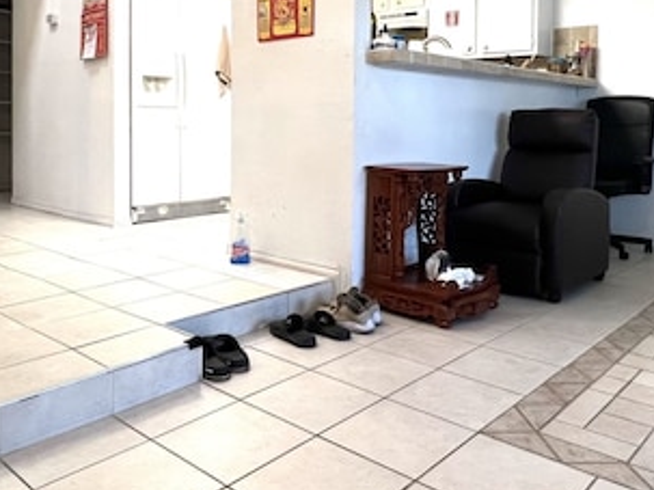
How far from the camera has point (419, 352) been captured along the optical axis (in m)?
2.52

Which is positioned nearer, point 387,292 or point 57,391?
point 57,391

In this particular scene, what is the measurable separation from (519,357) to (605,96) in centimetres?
324

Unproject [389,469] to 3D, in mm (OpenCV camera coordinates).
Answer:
(162, 565, 1711)

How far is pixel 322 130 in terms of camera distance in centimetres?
299

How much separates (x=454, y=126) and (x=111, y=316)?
2205mm

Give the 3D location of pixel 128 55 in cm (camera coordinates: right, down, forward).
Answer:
(-144, -139, 418)

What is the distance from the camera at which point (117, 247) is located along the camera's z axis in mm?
3693

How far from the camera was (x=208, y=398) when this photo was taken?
6.88 ft

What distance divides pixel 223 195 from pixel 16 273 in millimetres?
2201

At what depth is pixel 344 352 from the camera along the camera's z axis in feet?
8.24

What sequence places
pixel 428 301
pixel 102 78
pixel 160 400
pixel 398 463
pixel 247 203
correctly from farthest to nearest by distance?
pixel 102 78, pixel 247 203, pixel 428 301, pixel 160 400, pixel 398 463

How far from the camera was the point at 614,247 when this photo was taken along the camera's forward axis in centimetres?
469

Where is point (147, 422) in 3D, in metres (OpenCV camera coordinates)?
(-0.54, 0.51, 1.94)

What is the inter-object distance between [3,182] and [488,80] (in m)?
5.26

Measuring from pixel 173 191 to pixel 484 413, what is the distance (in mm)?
3301

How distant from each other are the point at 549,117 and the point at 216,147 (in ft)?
8.50

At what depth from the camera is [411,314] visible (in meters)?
2.91

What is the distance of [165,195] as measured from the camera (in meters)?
4.64

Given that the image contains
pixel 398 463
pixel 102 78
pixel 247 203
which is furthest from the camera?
pixel 102 78

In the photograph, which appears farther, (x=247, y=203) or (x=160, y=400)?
(x=247, y=203)

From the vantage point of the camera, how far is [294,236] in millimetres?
3250

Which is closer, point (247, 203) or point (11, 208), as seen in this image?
point (247, 203)
